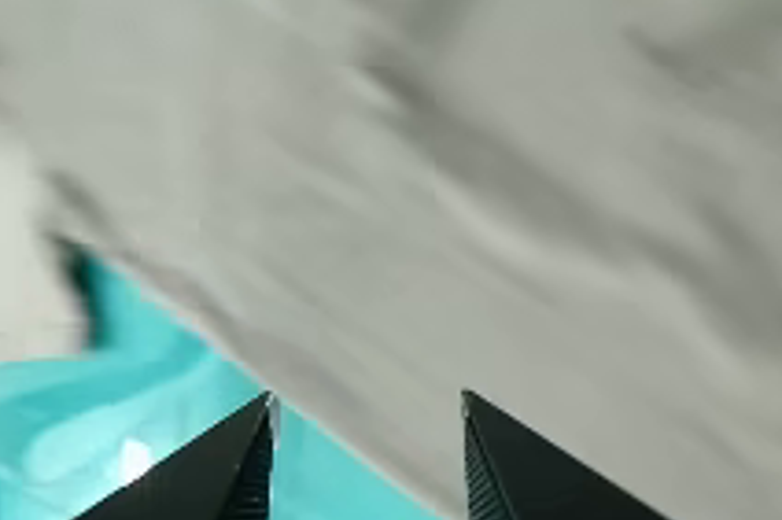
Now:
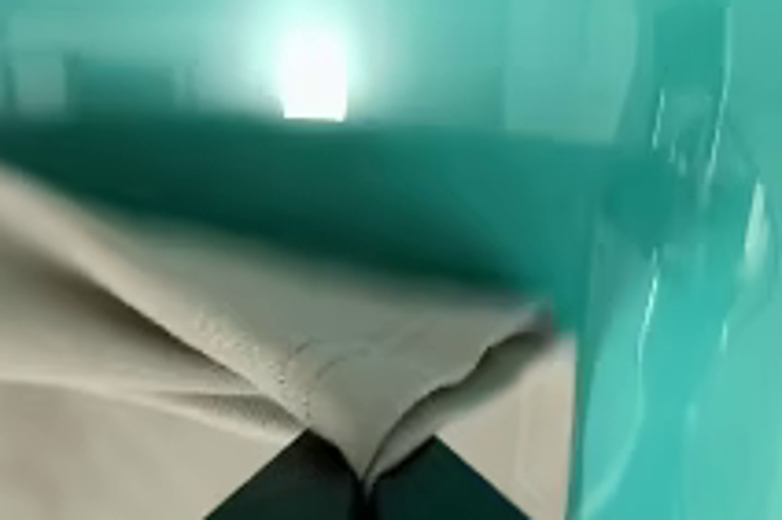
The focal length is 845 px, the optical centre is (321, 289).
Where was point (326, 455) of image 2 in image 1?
on the gripper
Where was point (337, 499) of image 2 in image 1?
on the gripper
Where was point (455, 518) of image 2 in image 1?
on the gripper
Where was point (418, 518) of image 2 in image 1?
on the gripper
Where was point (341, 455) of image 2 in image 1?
on the gripper
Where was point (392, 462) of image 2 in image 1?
on the gripper
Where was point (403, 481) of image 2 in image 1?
on the gripper
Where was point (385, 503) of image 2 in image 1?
on the gripper
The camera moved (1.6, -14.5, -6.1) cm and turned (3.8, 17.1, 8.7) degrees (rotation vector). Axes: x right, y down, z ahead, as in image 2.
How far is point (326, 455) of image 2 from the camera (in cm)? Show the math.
In image 1: it moves with the camera, so can't triangulate
Depth ≈ 13.5 cm
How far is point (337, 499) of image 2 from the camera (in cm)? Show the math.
In image 1: it moves with the camera, so can't triangulate
Depth ≈ 11.9 cm
